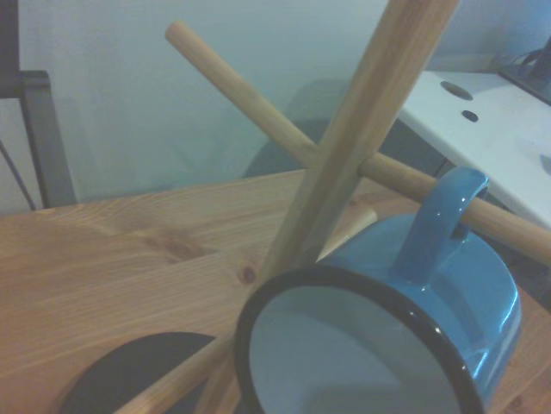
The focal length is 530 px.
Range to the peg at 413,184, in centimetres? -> Maybe 17.1 cm.
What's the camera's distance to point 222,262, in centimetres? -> About 43.9 cm.
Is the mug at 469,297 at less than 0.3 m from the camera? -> yes
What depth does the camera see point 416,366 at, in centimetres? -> It's about 15.2 cm away.
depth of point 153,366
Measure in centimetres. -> I'd estimate 33.2 cm.
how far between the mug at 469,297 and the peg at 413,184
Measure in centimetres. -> Around 4.2 cm.
